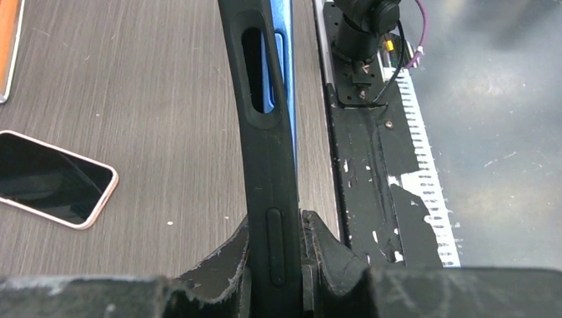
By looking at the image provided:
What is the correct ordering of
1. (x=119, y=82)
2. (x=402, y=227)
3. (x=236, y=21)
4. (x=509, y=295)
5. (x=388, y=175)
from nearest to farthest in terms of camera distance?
(x=509, y=295) → (x=236, y=21) → (x=402, y=227) → (x=388, y=175) → (x=119, y=82)

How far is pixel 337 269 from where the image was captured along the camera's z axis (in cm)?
8.2

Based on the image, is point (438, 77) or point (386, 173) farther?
point (438, 77)

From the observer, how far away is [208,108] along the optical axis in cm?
47.6

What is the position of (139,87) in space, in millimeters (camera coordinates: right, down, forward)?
(-186, -93, 482)

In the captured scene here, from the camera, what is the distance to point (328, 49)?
535mm

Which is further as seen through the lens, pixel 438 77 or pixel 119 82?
pixel 438 77

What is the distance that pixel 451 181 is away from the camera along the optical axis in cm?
45.5

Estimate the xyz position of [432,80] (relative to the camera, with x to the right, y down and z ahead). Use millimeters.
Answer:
(226, -117, 533)

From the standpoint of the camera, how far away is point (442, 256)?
0.41 meters

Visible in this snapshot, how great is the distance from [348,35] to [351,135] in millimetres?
137

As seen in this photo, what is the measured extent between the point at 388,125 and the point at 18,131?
461mm

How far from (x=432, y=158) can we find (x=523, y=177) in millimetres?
126

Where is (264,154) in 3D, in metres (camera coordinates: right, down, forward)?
(-0.004, -0.001, 0.081)

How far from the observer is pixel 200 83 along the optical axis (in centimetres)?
49.4

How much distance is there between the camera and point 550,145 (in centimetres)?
49.7

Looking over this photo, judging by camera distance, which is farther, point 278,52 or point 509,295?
point 278,52

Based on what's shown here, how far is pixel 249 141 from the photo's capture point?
0.08 meters

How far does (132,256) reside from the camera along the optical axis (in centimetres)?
38.0

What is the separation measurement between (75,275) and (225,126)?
233 mm

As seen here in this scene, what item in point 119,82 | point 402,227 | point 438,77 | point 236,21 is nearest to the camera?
point 236,21

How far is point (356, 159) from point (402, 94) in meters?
0.13

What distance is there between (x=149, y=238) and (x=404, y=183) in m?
0.31
